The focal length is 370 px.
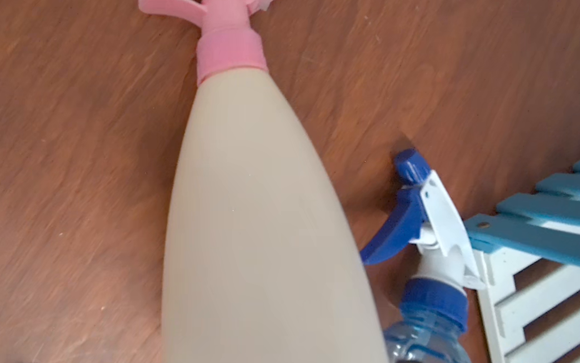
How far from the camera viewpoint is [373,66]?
217mm

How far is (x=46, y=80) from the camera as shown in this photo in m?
0.142

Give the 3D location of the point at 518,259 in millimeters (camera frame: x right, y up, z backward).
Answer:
(129, -42, -250)

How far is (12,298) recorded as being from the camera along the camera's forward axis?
5.69 inches

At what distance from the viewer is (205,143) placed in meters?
0.131

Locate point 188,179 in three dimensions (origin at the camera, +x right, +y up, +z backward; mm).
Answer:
(-37, 0, -129)

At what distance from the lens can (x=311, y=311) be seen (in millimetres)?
121

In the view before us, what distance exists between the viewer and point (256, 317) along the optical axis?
0.114m

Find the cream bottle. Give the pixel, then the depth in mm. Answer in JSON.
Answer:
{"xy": [271, 282], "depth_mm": 118}

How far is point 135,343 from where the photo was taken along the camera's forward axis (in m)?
0.171

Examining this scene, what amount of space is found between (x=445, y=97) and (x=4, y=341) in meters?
0.260

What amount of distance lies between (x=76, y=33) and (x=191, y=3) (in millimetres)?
52

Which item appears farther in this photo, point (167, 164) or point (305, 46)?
point (305, 46)

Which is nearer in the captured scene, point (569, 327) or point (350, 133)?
point (350, 133)

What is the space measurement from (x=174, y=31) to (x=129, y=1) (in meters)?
0.023

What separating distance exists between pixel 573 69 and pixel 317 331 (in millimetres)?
271

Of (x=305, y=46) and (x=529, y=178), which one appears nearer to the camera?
(x=305, y=46)

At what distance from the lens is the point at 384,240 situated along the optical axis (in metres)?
0.199
